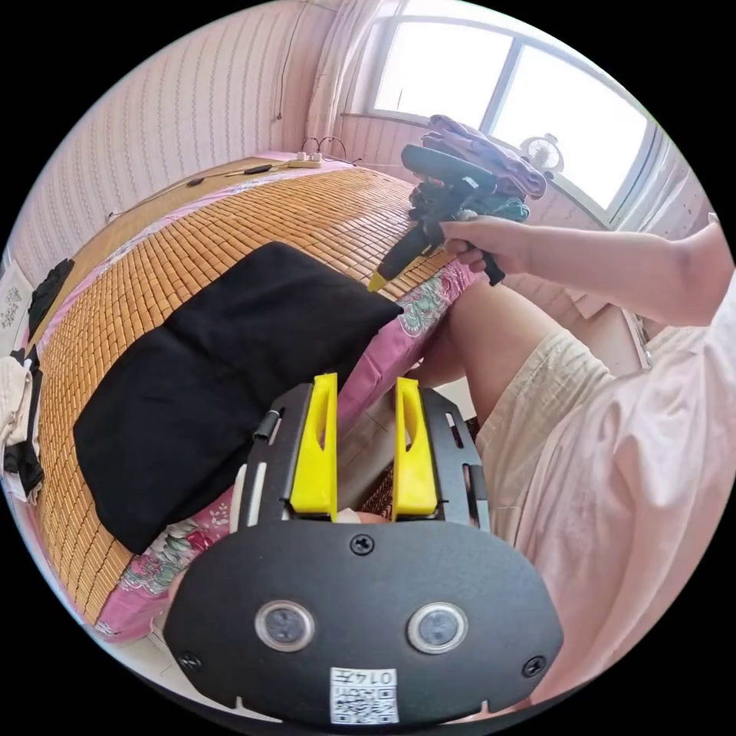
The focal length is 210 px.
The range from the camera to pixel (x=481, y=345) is 0.31 metres.
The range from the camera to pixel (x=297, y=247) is 0.40 metres.
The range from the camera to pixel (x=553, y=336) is 0.22 metres.
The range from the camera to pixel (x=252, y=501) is 0.06 metres.
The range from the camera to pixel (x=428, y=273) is 0.43 metres.
